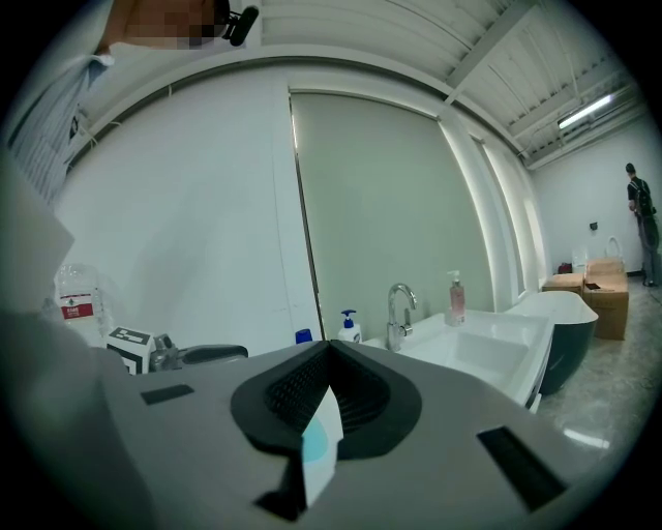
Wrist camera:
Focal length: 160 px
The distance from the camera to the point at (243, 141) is 56.6 cm.
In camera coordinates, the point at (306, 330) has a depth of 49.4 cm.
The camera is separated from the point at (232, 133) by 56.0 cm.
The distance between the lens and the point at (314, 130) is 82.2 cm.
